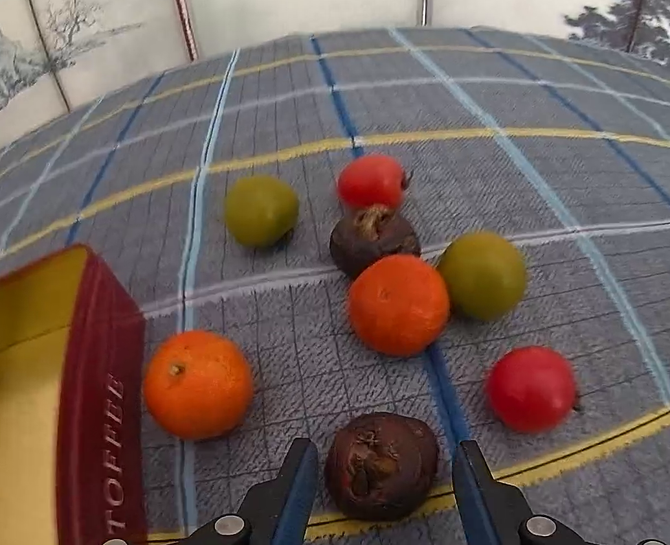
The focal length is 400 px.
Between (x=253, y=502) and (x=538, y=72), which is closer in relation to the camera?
(x=253, y=502)

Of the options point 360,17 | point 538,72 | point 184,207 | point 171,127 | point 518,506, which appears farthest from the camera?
point 360,17

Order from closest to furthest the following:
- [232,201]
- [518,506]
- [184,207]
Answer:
[518,506], [232,201], [184,207]

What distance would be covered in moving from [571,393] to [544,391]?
0.46 inches

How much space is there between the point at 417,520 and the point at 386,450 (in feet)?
0.10

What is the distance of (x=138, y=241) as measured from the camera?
220 millimetres

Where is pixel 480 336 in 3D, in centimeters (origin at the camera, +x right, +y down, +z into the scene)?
(5.9, 2.5, 15.3)

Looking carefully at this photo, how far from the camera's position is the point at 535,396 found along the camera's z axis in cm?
11.0

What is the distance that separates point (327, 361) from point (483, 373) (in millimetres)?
61

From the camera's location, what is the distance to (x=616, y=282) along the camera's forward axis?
164 mm

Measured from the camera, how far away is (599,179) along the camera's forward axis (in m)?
0.22

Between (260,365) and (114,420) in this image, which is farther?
(260,365)

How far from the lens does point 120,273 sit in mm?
204

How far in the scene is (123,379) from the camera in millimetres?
142

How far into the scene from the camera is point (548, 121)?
27.6 cm

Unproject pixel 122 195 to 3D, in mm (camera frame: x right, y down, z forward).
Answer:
(-157, -62, 260)

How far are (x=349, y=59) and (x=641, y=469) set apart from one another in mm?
427

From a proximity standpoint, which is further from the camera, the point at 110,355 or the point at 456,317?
the point at 456,317

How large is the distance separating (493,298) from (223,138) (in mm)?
238

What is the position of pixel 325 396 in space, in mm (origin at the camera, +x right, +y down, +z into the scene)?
(-4, 46, 143)

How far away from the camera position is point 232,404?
127 millimetres

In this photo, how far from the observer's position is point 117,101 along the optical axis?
0.43 meters
